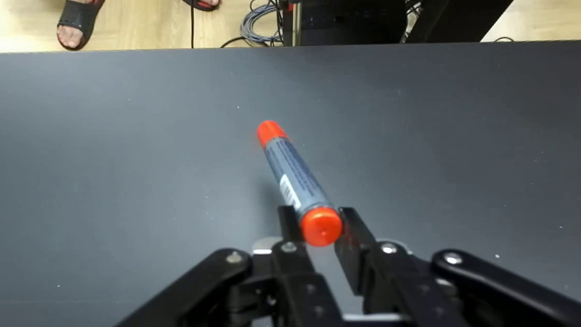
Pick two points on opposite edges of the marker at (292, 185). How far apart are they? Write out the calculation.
Physical size ≈ 1.7 cm
Endpoints: (281, 191), (313, 175)
Size in pixels = √((313 - 281)² + (191 - 175)²) = 36 px
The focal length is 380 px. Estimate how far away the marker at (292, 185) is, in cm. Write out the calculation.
Depth = focal length × physical size / size in pixels = 380 × 1.7 / 36 = 17.9 cm
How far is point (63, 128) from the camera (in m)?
0.356
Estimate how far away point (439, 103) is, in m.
0.354
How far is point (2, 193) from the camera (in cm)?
33.9
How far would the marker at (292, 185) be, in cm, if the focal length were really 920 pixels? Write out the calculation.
Depth = focal length × physical size / size in pixels = 920 × 1.7 / 36 = 43.4 cm
